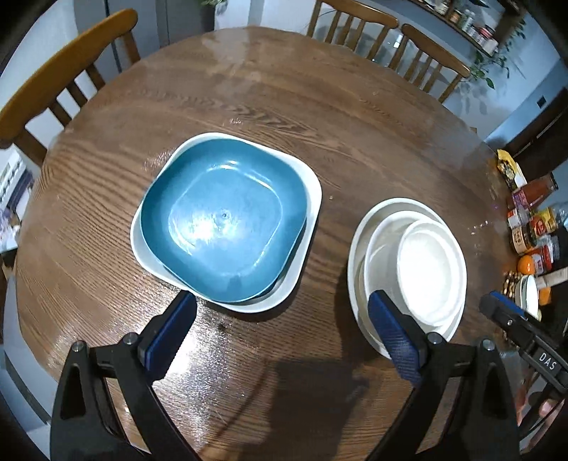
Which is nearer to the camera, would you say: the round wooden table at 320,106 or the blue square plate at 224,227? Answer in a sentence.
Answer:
Of the round wooden table at 320,106 and the blue square plate at 224,227, the shallower in depth is the blue square plate.
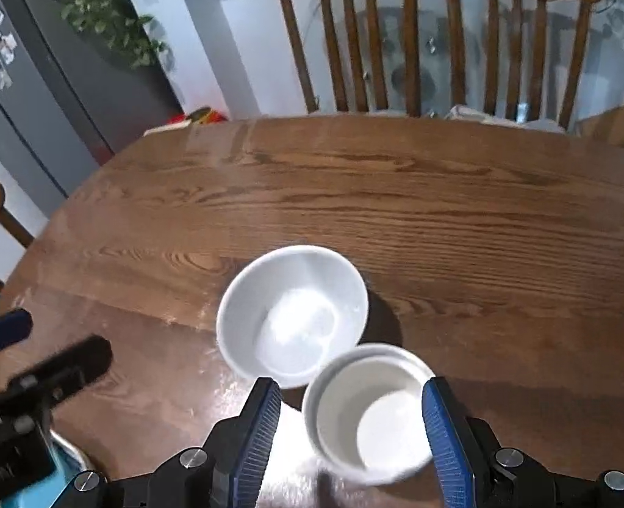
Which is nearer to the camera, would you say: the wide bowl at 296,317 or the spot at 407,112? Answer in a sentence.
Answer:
Of the wide bowl at 296,317 and the spot at 407,112, the shallower in depth is the wide bowl at 296,317.
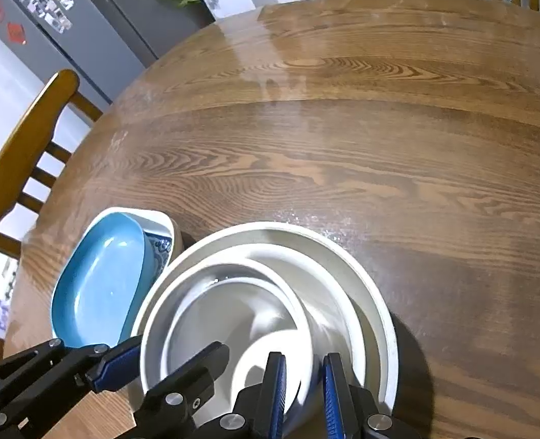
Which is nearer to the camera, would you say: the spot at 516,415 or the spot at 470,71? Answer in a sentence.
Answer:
Of the spot at 516,415 and the spot at 470,71, the shallower in depth is the spot at 516,415.
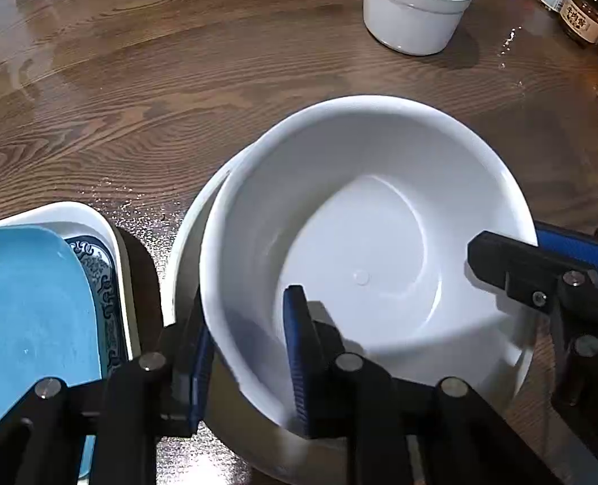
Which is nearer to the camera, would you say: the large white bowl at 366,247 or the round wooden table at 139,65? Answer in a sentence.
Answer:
Of the large white bowl at 366,247 and the round wooden table at 139,65, the shallower in depth is the large white bowl.
